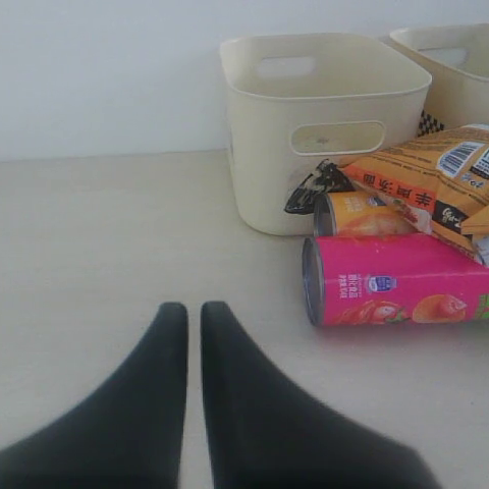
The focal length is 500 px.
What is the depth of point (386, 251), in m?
0.350
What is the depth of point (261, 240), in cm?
49.2
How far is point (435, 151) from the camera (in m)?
0.351
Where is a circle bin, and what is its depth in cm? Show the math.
Position in the image: (316, 99)
Endpoints: (231, 139), (416, 123)
Apparent size = sqrt((416 - 231)^2 + (139 - 123)^2) = 186 px
True size ≈ 15.9 cm
Distance from the camera = focal length * true size / apparent size = 500 * 15.9 / 186 = 42.7 cm
